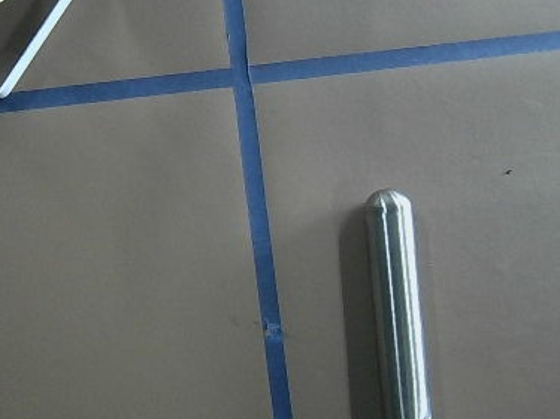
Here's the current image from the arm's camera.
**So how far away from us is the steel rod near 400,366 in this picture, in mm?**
357 millimetres

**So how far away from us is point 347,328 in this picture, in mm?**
369 millimetres

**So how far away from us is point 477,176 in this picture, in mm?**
380 millimetres

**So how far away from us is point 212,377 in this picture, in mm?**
357 millimetres

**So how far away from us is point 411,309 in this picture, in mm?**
358 millimetres

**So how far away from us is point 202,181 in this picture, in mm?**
355 millimetres

